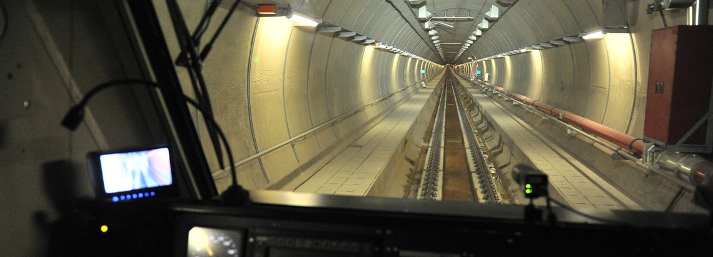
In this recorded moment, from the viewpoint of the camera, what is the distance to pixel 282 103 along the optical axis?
1048 centimetres

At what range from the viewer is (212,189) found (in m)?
4.34

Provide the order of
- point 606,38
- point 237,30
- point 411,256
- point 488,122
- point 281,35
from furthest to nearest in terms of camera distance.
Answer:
point 488,122 → point 606,38 → point 281,35 → point 237,30 → point 411,256

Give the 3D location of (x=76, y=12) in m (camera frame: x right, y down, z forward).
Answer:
(-1.87, -0.77, 4.05)

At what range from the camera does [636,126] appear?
10.8m

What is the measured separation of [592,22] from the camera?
38.8 feet

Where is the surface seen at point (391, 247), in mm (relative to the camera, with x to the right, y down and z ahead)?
(175, 601, 3053)

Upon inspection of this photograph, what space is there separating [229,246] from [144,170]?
0.83 m

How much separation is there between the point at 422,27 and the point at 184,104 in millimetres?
21744

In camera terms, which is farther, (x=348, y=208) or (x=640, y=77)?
(x=640, y=77)

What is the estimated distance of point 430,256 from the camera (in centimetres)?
300

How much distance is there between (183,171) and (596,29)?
28.2ft

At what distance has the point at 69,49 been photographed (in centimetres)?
399

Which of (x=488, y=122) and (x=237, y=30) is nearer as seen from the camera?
(x=237, y=30)

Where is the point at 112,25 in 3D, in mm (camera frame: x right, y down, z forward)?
(-1691, -712, 4215)

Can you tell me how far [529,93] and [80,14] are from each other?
21.9 m

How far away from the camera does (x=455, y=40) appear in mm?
38875

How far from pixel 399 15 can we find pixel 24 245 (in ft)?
56.1

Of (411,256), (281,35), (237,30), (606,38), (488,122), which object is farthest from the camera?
(488,122)

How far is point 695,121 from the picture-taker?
7.17 meters

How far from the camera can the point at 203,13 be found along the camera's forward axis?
671 centimetres

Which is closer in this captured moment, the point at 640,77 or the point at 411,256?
the point at 411,256

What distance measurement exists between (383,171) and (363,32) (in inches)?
194
